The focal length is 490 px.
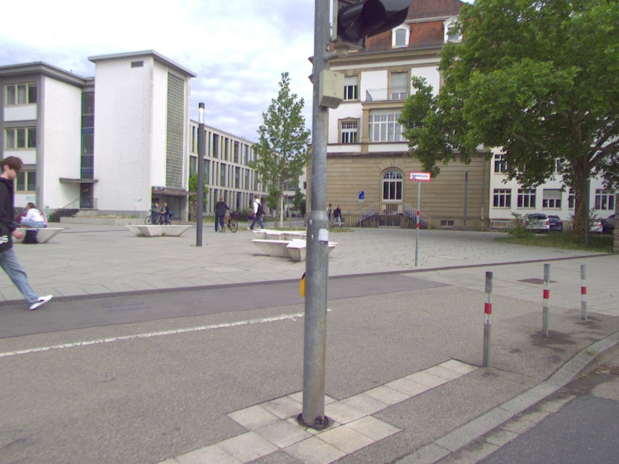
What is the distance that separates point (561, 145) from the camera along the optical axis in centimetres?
2384

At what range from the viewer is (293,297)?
770 centimetres

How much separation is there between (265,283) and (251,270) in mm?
1720

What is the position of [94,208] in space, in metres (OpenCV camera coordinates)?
(-17.38, -1.82, 38.57)

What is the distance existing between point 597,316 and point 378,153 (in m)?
34.4

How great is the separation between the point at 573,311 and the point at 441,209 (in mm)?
32717

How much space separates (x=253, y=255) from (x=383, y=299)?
585 cm

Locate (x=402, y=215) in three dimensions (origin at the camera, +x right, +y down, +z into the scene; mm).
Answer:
(7248, -1239, 39122)

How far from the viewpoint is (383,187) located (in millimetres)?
41222

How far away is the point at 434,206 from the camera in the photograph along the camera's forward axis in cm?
3974

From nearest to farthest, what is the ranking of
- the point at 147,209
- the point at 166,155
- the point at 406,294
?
the point at 406,294 < the point at 147,209 < the point at 166,155

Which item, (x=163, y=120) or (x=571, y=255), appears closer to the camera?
(x=571, y=255)

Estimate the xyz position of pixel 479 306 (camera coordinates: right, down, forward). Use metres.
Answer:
(2.61, 1.11, 7.82)

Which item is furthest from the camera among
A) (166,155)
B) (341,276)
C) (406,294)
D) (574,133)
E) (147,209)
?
(166,155)

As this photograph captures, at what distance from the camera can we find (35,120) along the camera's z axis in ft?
116

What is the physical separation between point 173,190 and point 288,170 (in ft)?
37.8

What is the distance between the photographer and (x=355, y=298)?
8049 millimetres

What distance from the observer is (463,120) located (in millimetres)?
25895

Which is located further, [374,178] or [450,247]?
[374,178]

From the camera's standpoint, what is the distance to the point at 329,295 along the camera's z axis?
8118 millimetres

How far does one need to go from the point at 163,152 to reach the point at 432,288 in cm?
3408

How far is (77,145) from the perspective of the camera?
38912 mm

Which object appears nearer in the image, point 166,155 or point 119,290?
point 119,290
